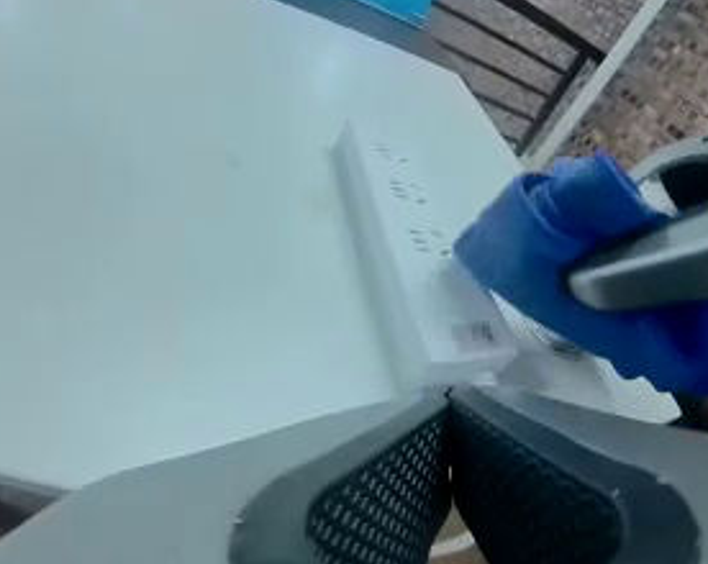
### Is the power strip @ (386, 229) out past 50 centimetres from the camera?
No.

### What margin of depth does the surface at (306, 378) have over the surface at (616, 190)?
4.9 centimetres.

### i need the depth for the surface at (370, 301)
21.1 centimetres.

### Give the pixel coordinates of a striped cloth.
I can't tell, because I don't see any striped cloth.

